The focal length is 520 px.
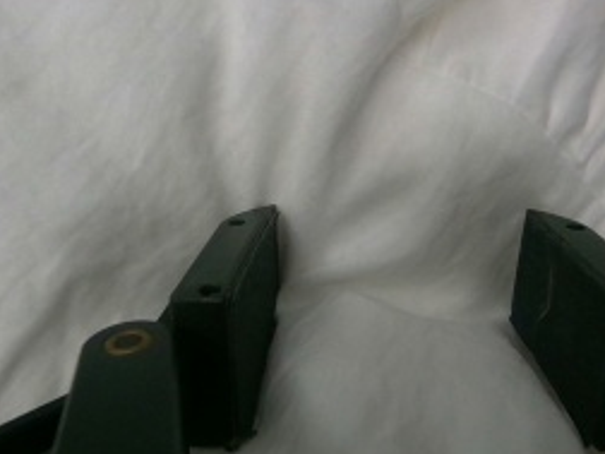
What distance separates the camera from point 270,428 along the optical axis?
88 mm

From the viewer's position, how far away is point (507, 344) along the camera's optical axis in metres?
0.106

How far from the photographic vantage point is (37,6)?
135 millimetres

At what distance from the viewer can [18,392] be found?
0.113m

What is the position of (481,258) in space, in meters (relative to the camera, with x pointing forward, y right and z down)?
(0.121, 0.043, 0.007)

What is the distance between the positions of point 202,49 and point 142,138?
0.081ft

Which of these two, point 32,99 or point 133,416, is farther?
point 32,99

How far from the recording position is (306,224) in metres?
0.116

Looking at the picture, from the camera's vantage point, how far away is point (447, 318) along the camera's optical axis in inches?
4.58

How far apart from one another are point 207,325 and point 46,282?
60 mm

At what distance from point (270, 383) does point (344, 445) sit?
1.7 centimetres

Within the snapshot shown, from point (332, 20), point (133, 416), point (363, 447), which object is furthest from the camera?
point (332, 20)

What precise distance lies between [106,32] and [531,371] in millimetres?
124

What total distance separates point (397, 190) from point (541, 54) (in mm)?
48

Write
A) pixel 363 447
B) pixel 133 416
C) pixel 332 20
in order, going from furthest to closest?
pixel 332 20
pixel 363 447
pixel 133 416

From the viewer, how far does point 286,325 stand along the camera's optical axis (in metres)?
0.109

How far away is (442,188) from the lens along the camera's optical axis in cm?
11.2

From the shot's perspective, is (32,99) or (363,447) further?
(32,99)

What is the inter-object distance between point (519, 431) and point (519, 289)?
3.0cm

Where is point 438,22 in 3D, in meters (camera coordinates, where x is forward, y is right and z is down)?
(0.123, 0.033, -0.049)

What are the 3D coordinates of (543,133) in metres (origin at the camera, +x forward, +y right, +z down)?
(0.119, 0.057, -0.022)

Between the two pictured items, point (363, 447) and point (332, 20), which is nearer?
point (363, 447)

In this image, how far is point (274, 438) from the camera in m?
0.088
